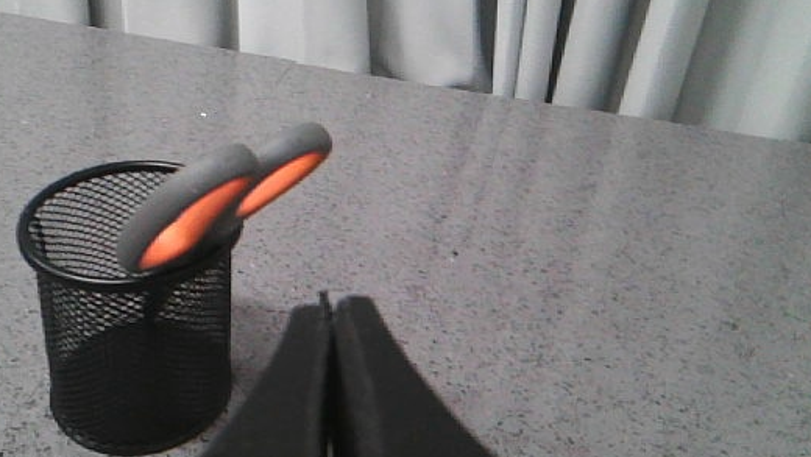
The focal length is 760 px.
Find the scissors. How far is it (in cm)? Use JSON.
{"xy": [198, 206], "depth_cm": 23.8}
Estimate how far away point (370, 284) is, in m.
0.441
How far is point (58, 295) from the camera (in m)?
0.296
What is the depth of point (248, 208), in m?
0.277
